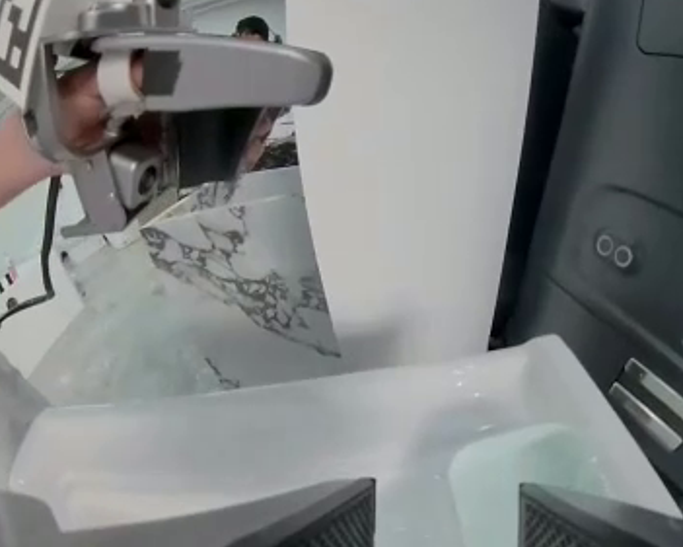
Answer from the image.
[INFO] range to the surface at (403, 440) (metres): 0.15
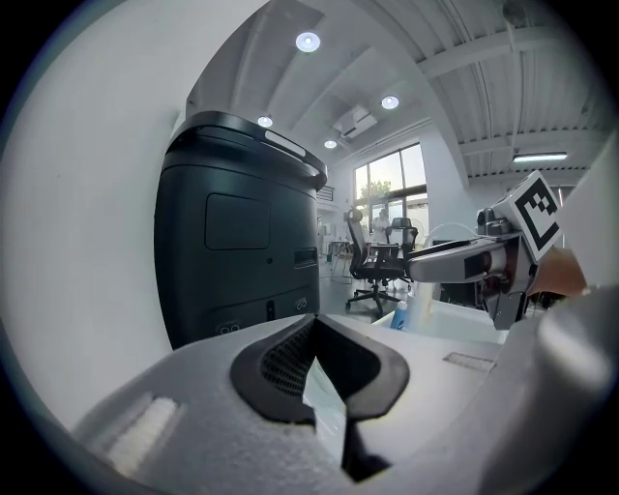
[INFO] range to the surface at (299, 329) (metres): 0.09
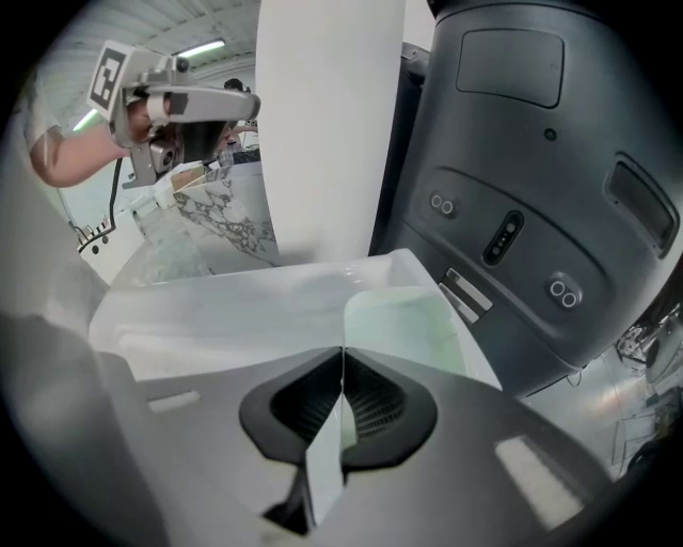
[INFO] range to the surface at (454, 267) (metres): 0.26
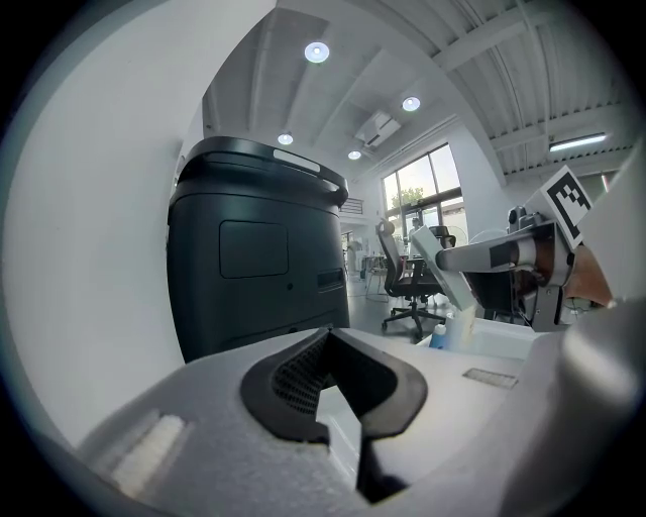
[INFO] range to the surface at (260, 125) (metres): 3.91
